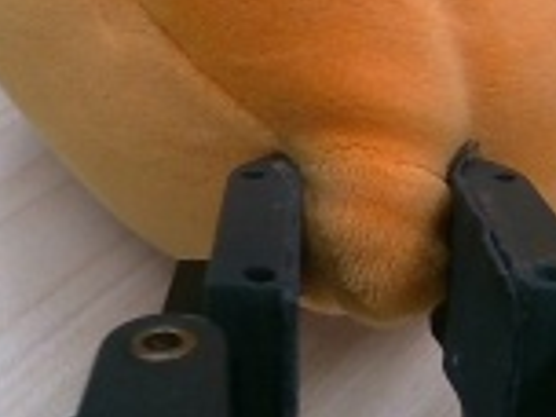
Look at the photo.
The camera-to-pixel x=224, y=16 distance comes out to 92 millimeters.
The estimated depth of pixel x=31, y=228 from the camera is 163 millimeters.
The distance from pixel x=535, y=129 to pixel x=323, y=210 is 32 millimeters.
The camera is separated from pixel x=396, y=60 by 91 millimeters.
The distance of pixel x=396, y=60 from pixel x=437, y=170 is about 15 millimeters.
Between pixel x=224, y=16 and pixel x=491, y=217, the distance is 38 millimeters.
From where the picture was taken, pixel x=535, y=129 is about 103 millimeters away.
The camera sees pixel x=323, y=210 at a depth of 94 millimeters.
